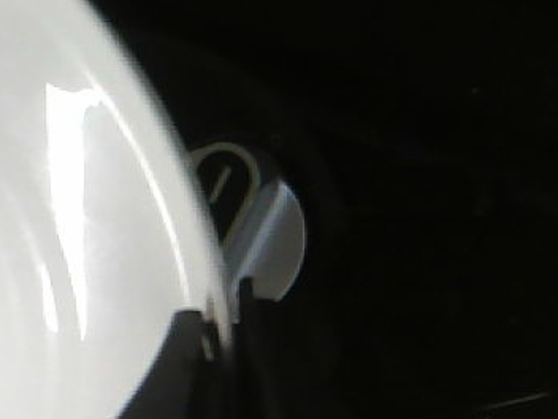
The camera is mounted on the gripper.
Q1. Can you tell how far pixel (89, 224) is from the camera?
A1. 0.125 m.

Q2. Can you tell how far pixel (455, 395) is from the camera?
A2. 0.191 m.

Q3. Can you tell how far pixel (290, 391) is from the camera?
A3. 0.089 m.

Q4. Can you tell how far pixel (506, 286) is from the camera?
A4. 0.188 m.

Q5. Can you tell how far pixel (271, 218) is from the camera?
A5. 0.176 m.

